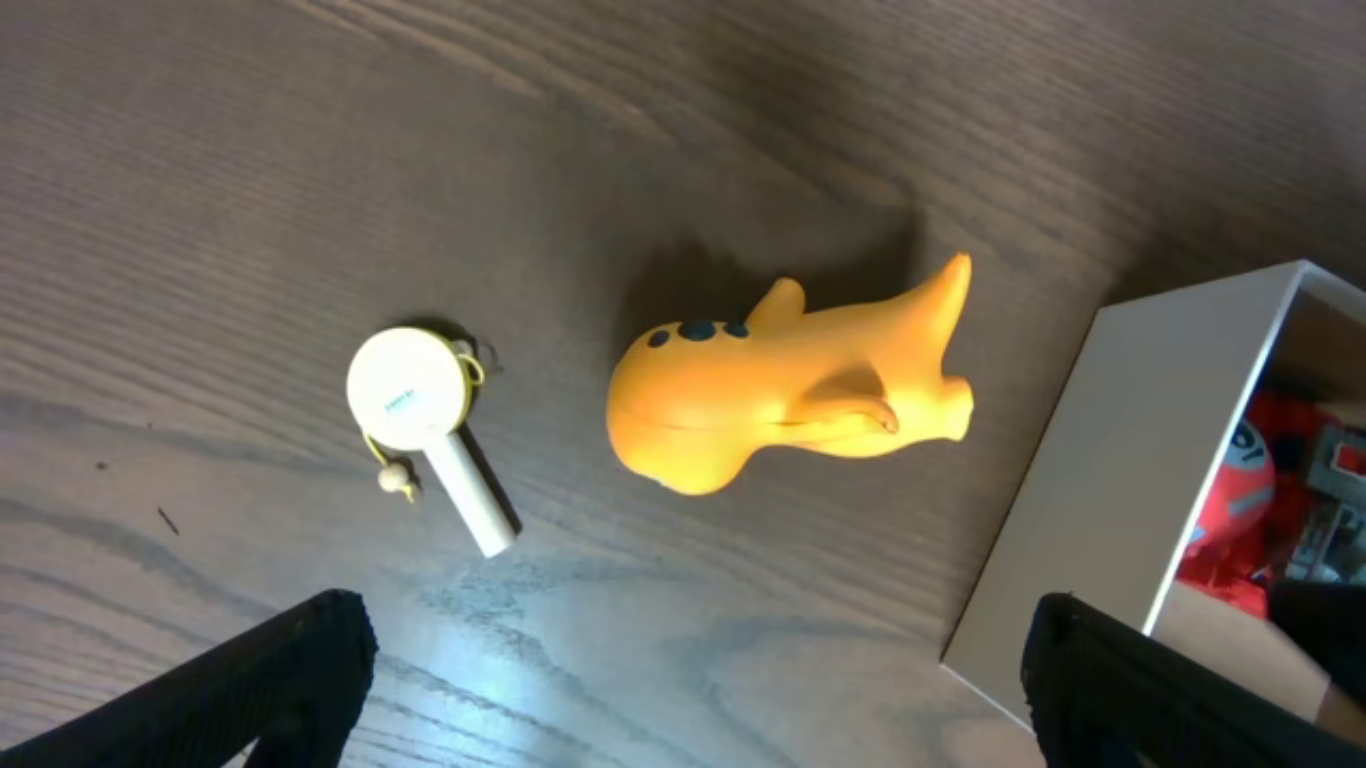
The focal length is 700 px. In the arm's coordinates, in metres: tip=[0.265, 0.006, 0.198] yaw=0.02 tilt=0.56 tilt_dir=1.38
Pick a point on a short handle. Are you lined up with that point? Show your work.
Short handle: at (449, 455)
Going straight down, the gripper lands at: (624, 503)
Gap right in the picture ~ -0.073 m
Gap up in the picture ~ 0.020 m
Picture right, in the arm's axes = (cos(yaw), sin(yaw)) = (cos(0.02), sin(0.02)) = (1.000, 0.020)
Picture up, in the arm's axes = (-sin(yaw), cos(yaw)) = (-0.020, 1.000)
Move = gap right * picture right + gap up * picture up = -0.073 * (1.000, 0.020) + 0.020 * (-0.020, 1.000) = (-0.073, 0.019) m
New position = tip + move = (0.265, 0.006) + (-0.073, 0.019) = (0.192, 0.025) m
Length of the move = sqrt((-0.073)**2 + 0.019**2) = 0.075 m
Lined up (within 0.02 m)? 0.075 >= 0.02, so no
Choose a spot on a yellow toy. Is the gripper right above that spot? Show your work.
Yellow toy: at (822, 382)
Going straight down, the gripper lands at: (624, 503)
Gap right in the picture ~ 0.067 m
Gap up in the picture ~ 0.048 m
Picture right, in the arm's axes = (cos(yaw), sin(yaw)) = (cos(0.02), sin(0.02)) = (1.000, 0.020)
Picture up, in the arm's axes = (-sin(yaw), cos(yaw)) = (-0.020, 1.000)
Move = gap right * picture right + gap up * picture up = 0.067 * (1.000, 0.020) + 0.048 * (-0.020, 1.000) = (0.066, 0.049) m
New position = tip + move = (0.265, 0.006) + (0.066, 0.049) = (0.331, 0.055) m
Length of the move = sqrt(0.066**2 + 0.049**2) = 0.082 m
Lined up (within 0.02 m)? 0.082 >= 0.02, so no
